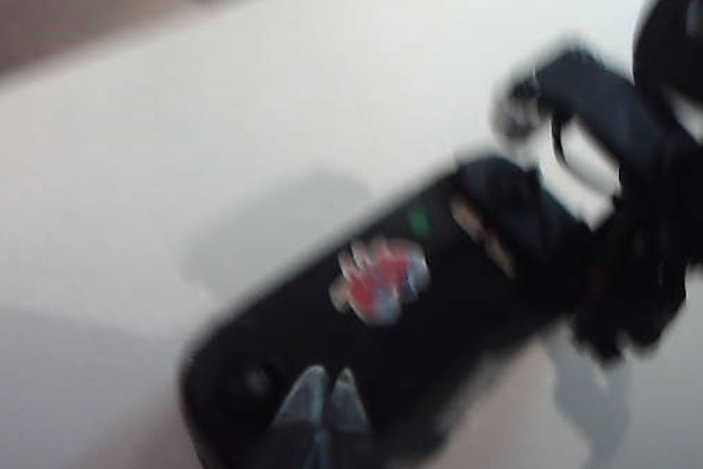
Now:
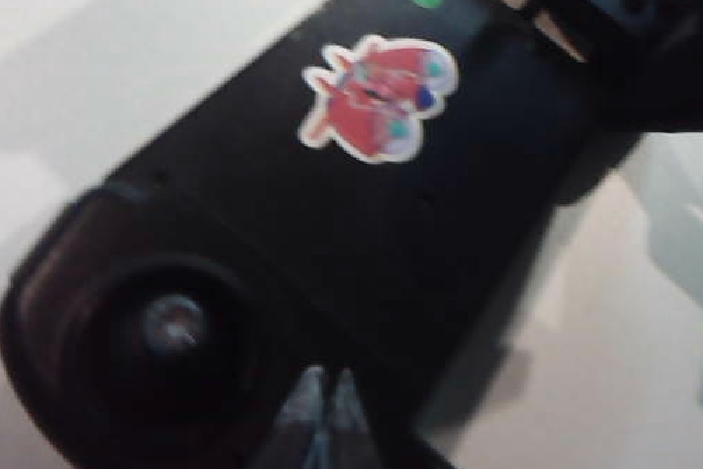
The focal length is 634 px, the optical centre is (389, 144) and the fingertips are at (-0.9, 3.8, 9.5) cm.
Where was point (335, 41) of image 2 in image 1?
[359, 246]
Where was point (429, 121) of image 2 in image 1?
[407, 304]
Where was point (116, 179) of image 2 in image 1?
[242, 317]
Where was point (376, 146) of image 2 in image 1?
[372, 312]
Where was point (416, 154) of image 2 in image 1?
[395, 323]
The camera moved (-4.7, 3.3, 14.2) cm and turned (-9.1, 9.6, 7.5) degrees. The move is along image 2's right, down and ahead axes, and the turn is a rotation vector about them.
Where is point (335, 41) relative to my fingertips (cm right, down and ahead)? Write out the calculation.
Same point in image 1: (359, 246)
Lens distortion: small
Without the rotation = (359, 246) rotated by (9.1, -9.6, -7.5) degrees = (259, 156)
Shift in y = 156 - 41 = 115 px
Pixels from centre = 156 - 144 = 12 px
Depth = (focal length × move down - pixels from centre × move ahead) / shift = (634 × 3.3 - 12 × 14.2) / 115 = (2092.2 - 170.4) / 115 = 1921.8 / 115 = 16.7 cm
Right of the camera = (x - centre x) × depth / focal length = (335 - 389) × 16.7 / 634 = -1.4 cm
Down from the camera = (y - centre y) × depth / focal length = (41 - 144) × 16.7 / 634 = -2.7 cm
From the fingertips = (right, down, depth) - fingertips = (-1.4, -2.7, 16.7) - (-0.9, 3.8, 9.5) = (-0.5, -6.5, 7.2) cm
If I closed now, would that point be between the fingertips? no
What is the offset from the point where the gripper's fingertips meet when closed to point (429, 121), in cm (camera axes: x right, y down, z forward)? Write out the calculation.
Same point in image 1: (407, 304)
Lens distortion: small
Without the rotation = (407, 304) rotated by (9.1, -9.6, -7.5) degrees = (315, 204)
Shift in x = 315 - 429 = -114 px
Pixels from centre = 315 - 389 = -74 px
Depth = (focal length × move right - pixels from centre × move ahead) / shift = (634 × (-4.7) - (-74) × 14.2) / (-114) = (-2979.8 - (-1050.8)) / (-114) = -1929 / (-114) = 16.9 cm
Right of the camera = (x - centre x) × depth / focal length = (429 - 389) × 16.9 / 634 = 1.1 cm
Down from the camera = (y - centre y) × depth / focal length = (121 - 144) × 16.9 / 634 = -0.6 cm
From the fingertips = (right, down, depth) - fingertips = (1.1, -0.6, 16.9) - (-0.9, 3.8, 9.5) = (2.0, -4.4, 7.4) cm
If I closed now, would that point be between the fingertips? no
